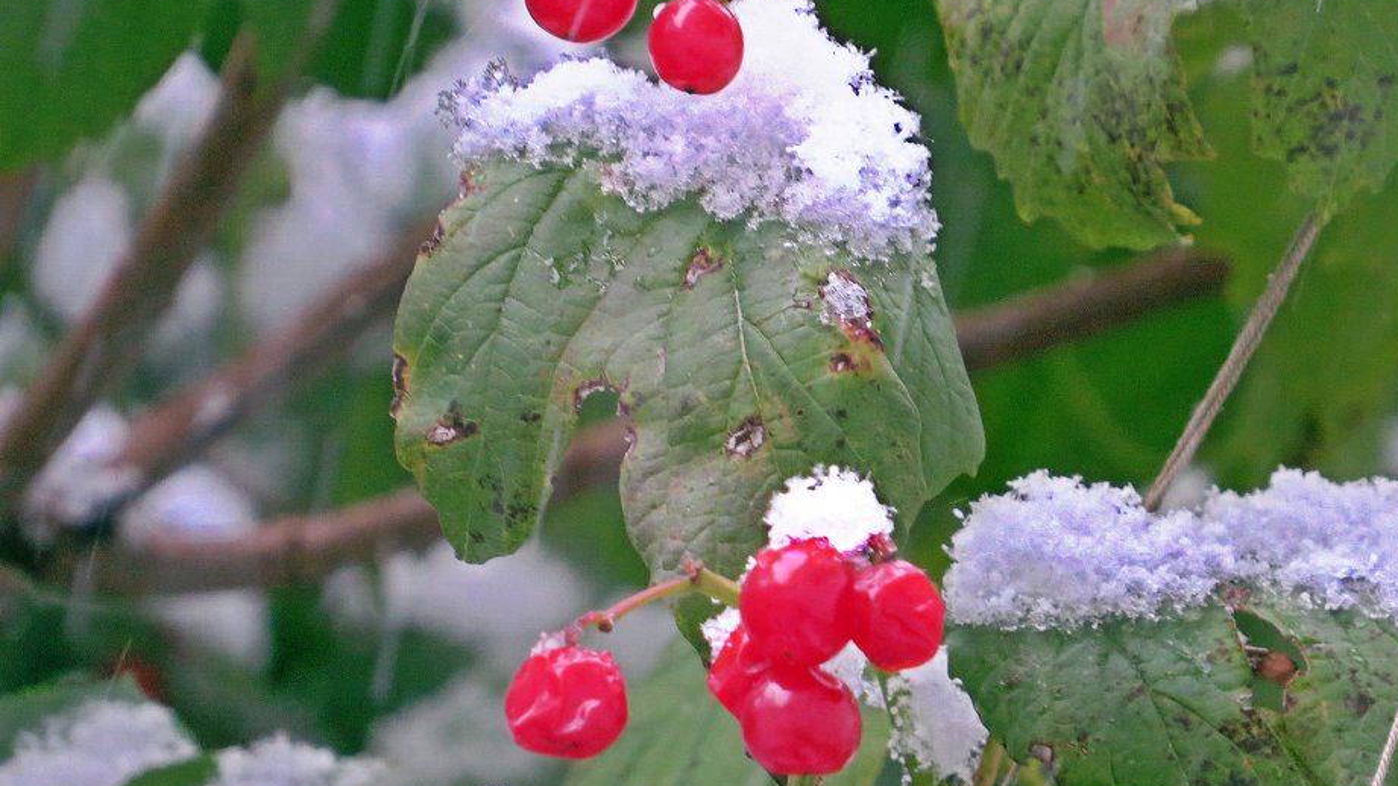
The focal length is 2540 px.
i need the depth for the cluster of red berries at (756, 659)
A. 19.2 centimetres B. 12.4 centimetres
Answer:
A.
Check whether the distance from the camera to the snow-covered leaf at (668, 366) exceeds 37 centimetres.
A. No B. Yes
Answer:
A.
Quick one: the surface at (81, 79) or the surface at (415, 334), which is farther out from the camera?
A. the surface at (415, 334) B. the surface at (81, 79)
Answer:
B.
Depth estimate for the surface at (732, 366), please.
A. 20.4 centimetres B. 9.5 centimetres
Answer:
A.
